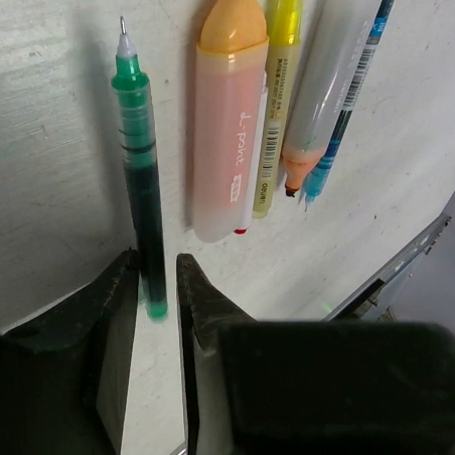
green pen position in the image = column 139, row 163
